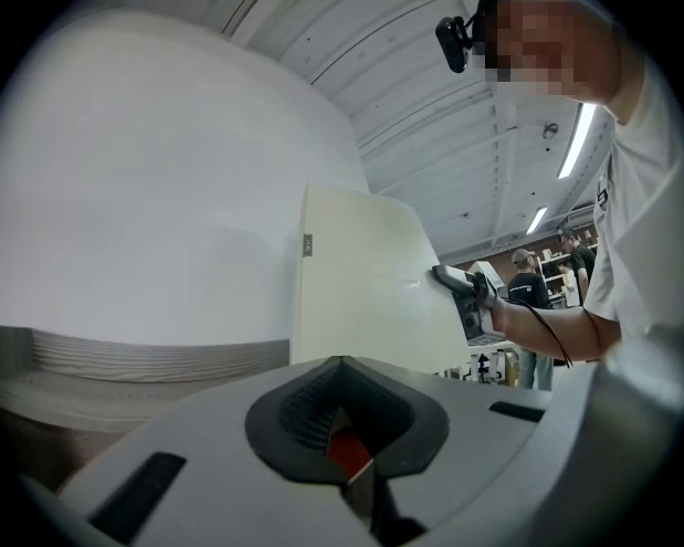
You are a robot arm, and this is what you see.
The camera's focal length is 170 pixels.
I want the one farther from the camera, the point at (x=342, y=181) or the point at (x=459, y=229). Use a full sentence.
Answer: Of the two, the point at (x=342, y=181) and the point at (x=459, y=229), the farther is the point at (x=459, y=229).
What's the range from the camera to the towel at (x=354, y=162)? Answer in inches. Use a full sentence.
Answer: I don't see any towel in this image.
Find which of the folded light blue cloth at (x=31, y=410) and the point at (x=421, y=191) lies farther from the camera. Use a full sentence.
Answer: I don't see any folded light blue cloth in this image.
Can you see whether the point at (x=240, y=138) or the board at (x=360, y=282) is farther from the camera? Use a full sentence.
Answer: Between the point at (x=240, y=138) and the board at (x=360, y=282), the one lying at greater depth is the point at (x=240, y=138).
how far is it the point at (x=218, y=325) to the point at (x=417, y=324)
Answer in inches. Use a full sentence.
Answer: Measured in 3D, the distance from the point at (x=218, y=325) to the point at (x=417, y=324) is 13.1in.
